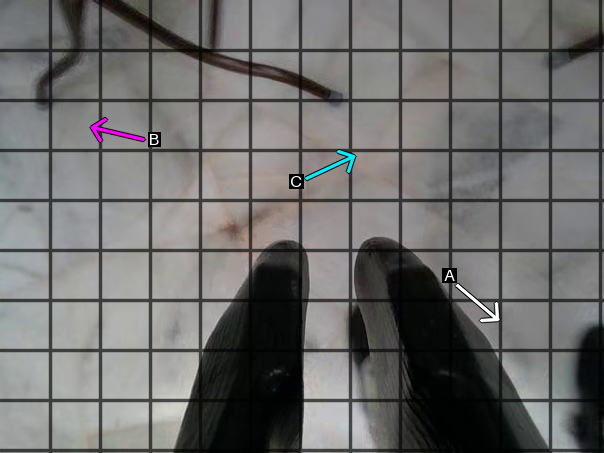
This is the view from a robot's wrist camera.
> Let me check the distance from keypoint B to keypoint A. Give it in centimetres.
Around 85 centimeters.
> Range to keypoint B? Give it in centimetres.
Looks like 81 centimeters.
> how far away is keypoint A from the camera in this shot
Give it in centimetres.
Approximately 60 centimeters.
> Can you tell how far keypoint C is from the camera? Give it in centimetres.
The depth is 67 centimeters.
